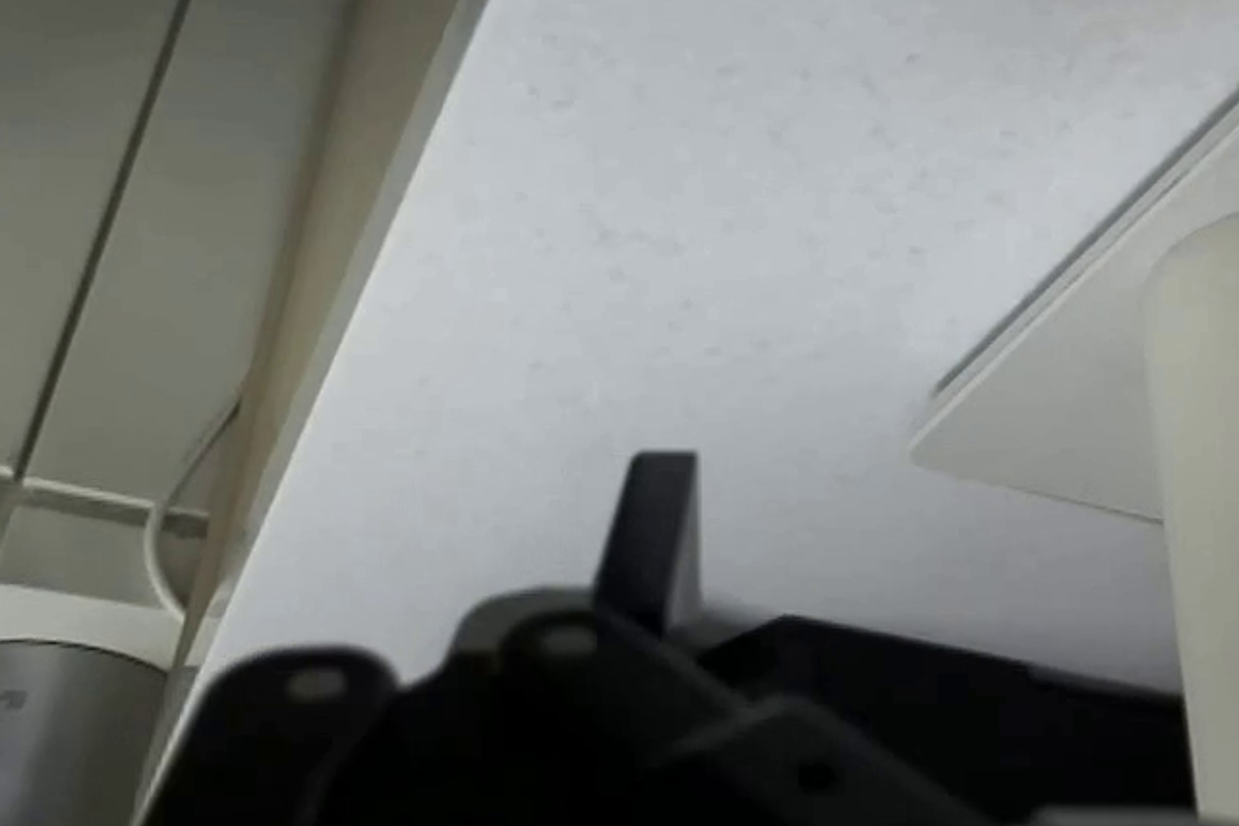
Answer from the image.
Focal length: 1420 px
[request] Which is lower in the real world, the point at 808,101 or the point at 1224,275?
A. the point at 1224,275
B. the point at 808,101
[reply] B. the point at 808,101
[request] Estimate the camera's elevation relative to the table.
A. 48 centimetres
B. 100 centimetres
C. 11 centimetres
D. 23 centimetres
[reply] D. 23 centimetres
